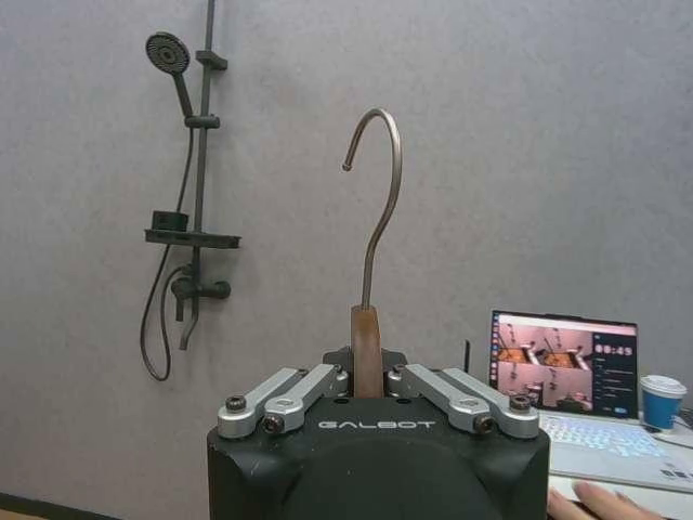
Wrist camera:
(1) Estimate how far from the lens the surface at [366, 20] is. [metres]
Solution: 1.238
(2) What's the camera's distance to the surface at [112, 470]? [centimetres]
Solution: 151.2
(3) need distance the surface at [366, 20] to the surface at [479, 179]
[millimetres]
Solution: 572
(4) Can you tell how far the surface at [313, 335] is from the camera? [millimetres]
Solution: 1331
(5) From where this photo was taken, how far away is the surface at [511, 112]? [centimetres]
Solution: 117.6
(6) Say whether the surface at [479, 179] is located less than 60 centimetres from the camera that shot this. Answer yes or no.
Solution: No
